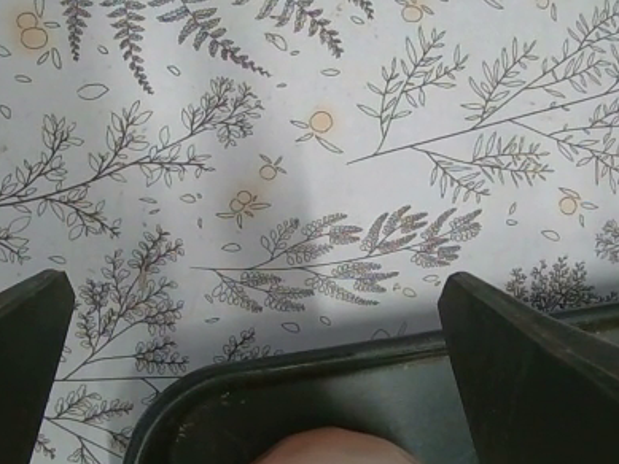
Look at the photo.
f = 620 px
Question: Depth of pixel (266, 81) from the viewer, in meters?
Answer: 0.225 m

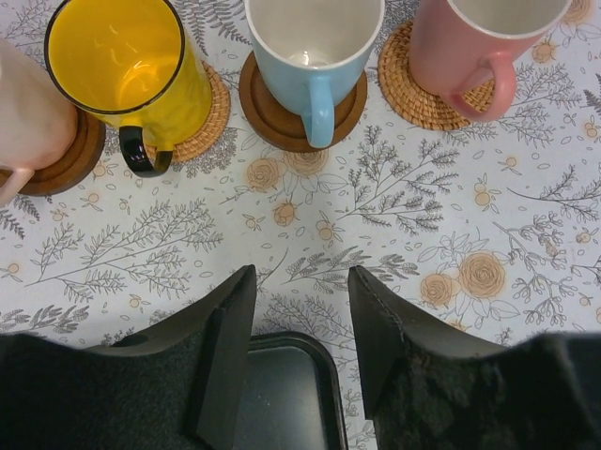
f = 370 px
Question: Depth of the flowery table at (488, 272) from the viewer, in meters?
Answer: 0.309 m

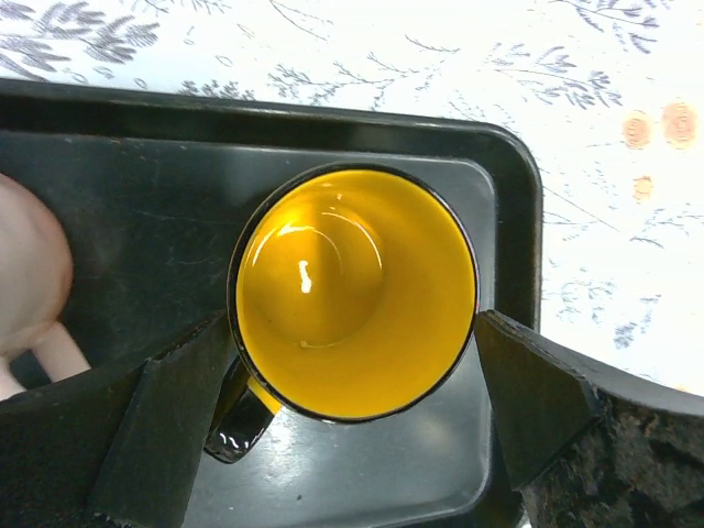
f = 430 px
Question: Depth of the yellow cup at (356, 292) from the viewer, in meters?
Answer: 0.191 m

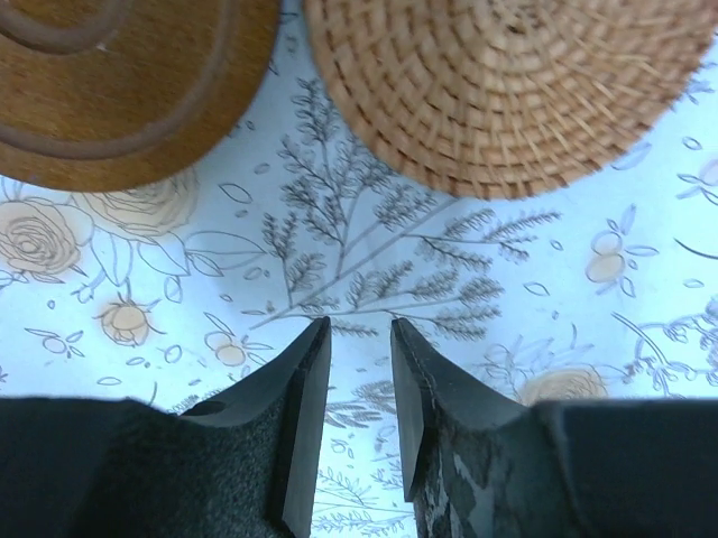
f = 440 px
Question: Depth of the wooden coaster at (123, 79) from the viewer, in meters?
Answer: 0.109 m

